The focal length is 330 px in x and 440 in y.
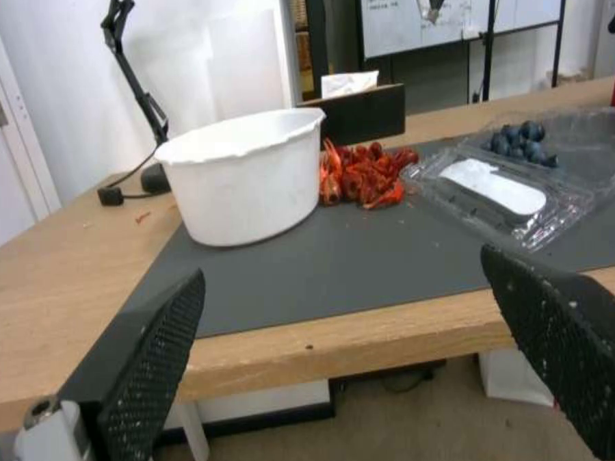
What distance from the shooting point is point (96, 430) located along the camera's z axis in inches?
2.55

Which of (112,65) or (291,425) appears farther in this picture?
(291,425)

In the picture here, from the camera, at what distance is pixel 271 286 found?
12.98 inches

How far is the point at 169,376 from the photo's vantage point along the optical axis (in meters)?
0.090

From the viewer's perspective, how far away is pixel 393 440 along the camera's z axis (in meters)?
1.062

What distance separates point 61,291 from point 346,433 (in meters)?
0.951

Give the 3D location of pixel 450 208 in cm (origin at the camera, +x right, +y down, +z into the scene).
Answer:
(16.0, -1.9, 36.8)

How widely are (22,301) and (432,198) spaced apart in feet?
1.631

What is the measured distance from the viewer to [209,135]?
53.3cm

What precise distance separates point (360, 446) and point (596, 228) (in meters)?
0.936

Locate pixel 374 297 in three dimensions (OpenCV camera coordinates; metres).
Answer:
(0.058, 0.044, 0.287)

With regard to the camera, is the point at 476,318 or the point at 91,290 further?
the point at 91,290

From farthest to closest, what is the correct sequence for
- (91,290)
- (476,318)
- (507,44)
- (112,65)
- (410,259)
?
(507,44) → (112,65) → (91,290) → (410,259) → (476,318)

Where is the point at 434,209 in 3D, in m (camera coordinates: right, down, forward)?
(0.153, -0.019, 0.397)

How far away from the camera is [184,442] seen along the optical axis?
119.6cm

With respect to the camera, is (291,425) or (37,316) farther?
(291,425)

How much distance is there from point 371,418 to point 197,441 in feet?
1.949

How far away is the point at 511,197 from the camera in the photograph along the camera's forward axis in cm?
33.9

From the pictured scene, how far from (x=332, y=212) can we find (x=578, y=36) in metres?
3.143

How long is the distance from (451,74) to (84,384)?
309.5 centimetres

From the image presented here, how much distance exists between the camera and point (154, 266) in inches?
16.16

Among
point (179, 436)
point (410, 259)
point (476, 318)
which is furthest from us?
point (179, 436)

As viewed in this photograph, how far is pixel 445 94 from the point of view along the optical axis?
2779mm
